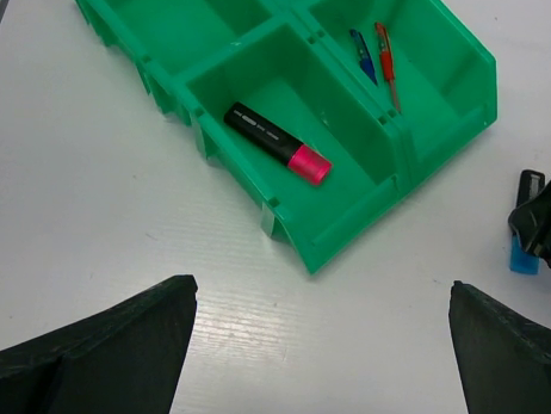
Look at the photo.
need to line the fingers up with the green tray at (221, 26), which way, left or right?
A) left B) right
A
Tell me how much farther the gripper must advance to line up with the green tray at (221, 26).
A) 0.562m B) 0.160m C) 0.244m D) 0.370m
D
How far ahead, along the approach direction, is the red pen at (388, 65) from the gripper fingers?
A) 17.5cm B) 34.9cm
B
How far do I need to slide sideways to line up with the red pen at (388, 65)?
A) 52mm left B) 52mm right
B
